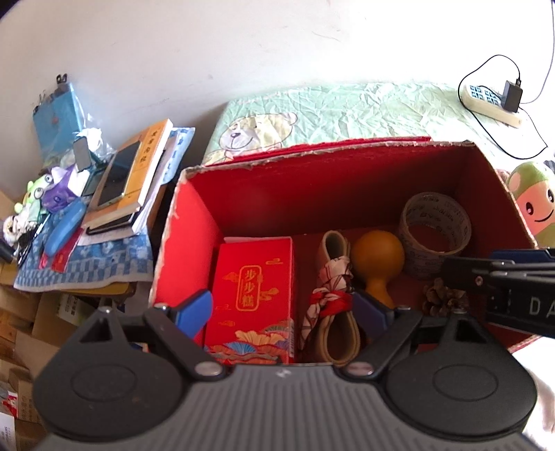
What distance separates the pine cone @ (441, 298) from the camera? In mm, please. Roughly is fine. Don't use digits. Two hundred nine millimetres.
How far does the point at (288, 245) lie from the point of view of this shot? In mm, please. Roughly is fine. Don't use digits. Two hundred fifty-six millimetres.
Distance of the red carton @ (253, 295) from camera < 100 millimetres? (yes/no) No.
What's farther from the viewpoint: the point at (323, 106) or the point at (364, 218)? The point at (323, 106).
